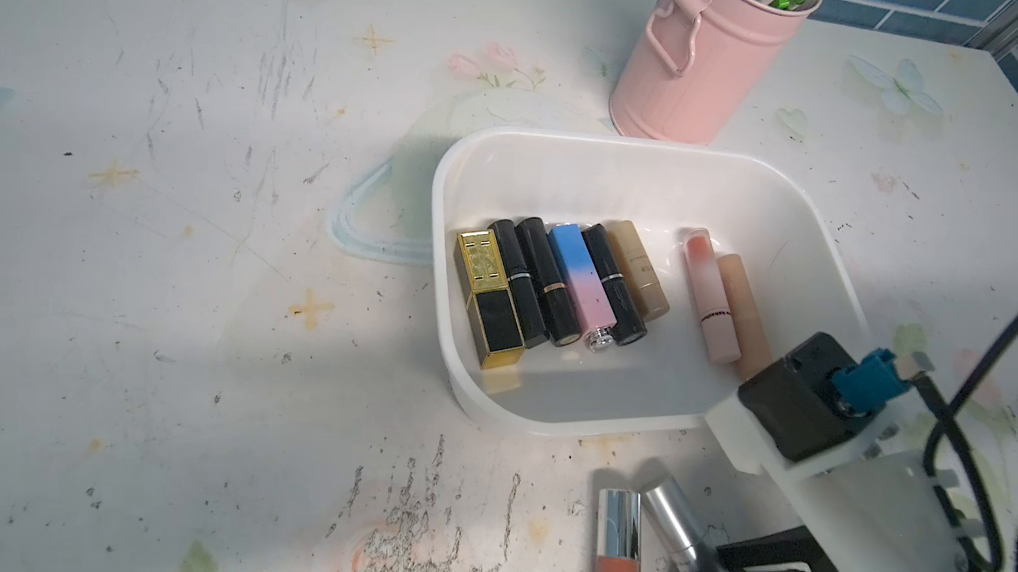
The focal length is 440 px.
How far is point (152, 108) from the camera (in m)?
0.28
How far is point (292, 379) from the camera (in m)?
0.24
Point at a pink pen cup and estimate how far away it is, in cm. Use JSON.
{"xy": [710, 42], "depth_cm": 27.9}
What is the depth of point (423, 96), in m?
0.33
